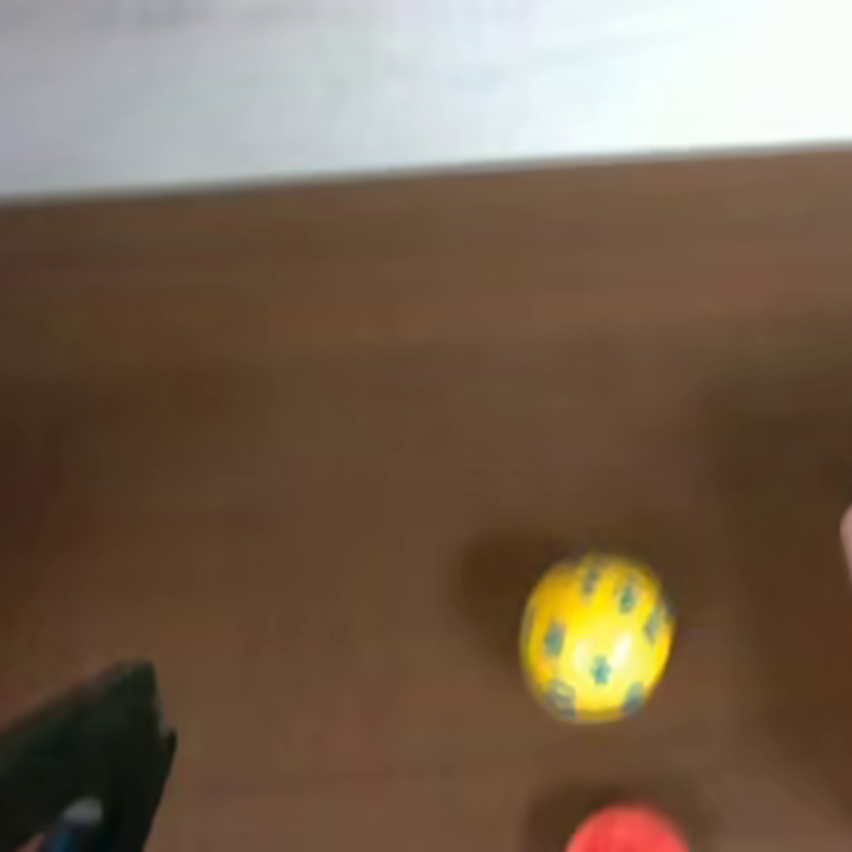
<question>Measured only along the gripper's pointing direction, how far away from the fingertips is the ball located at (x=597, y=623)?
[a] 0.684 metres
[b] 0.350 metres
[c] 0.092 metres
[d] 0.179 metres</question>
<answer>[d]</answer>
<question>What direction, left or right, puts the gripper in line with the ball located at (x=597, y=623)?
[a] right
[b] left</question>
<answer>[a]</answer>
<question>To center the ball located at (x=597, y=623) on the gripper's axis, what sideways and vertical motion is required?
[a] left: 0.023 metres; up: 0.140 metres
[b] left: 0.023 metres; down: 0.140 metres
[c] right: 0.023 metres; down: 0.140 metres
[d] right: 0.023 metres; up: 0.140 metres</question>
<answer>[c]</answer>
